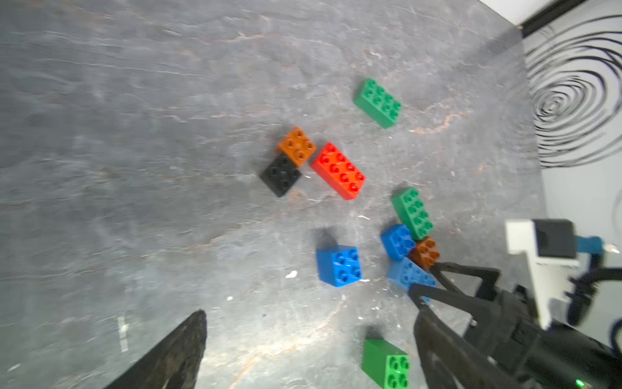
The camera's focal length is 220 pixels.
How far ahead of the fingertips, along the gripper's axis, is the blue brick at 338,260? Roughly is fine. Roughly 10 centimeters.
How far ahead of the fingertips, along the gripper's axis, is the orange brick at 296,146? Roughly is fine. Roughly 17 centimeters.
Distance and direction, both horizontal and vertical, from the gripper's aim to the orange brick at 296,146? Roughly is fine. Approximately 1 centimeter left and 3 centimeters up.
Give the lateral move that would center the gripper on the blue brick at 338,260. Roughly is fine. About 3 centimeters right, I think.
